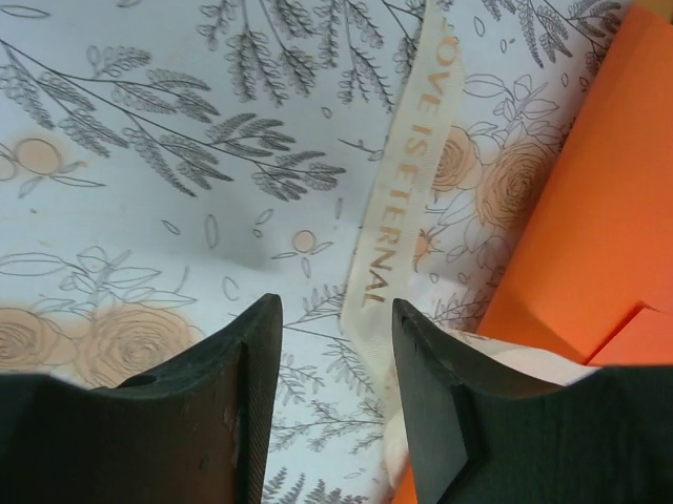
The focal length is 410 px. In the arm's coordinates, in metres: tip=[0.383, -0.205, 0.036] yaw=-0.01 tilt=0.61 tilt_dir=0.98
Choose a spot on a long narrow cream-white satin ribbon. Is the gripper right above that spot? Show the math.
Long narrow cream-white satin ribbon: at (426, 112)
Going straight down, the gripper lands at: (316, 279)
Offset right in the image ≈ 0.043 m
Offset up in the image ≈ 0.064 m
Image right, in the arm's axes = (cos(yaw), sin(yaw)) = (cos(-0.01), sin(-0.01)) = (1.000, -0.010)
Image up, in the arm's axes = (-sin(yaw), cos(yaw)) = (0.010, 1.000)
Move = offset right * image right + offset up * image up = 0.043 * (1.000, -0.010) + 0.064 * (0.010, 1.000) = (0.044, 0.064) m
New position = tip + move = (0.383, -0.205) + (0.044, 0.064) = (0.427, -0.141) m
Length of the move = sqrt(0.044^2 + 0.064^2) = 0.078 m
Lined up (within 0.02 m)? 0.078 >= 0.02, so no
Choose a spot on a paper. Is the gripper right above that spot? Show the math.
Paper: at (169, 99)
Going straight down, the gripper lands at: (316, 279)
Offset right in the image ≈ -0.047 m
Offset up in the image ≈ 0.071 m
Image right, in the arm's axes = (cos(yaw), sin(yaw)) = (cos(-0.01), sin(-0.01)) = (1.000, -0.010)
Image up, in the arm's axes = (-sin(yaw), cos(yaw)) = (0.010, 1.000)
Move = offset right * image right + offset up * image up = -0.047 * (1.000, -0.010) + 0.071 * (0.010, 1.000) = (-0.046, 0.071) m
New position = tip + move = (0.383, -0.205) + (-0.046, 0.071) = (0.337, -0.134) m
Length of the move = sqrt((-0.046)^2 + 0.071^2) = 0.085 m
Lined up (within 0.02 m)? 0.085 >= 0.02, so no
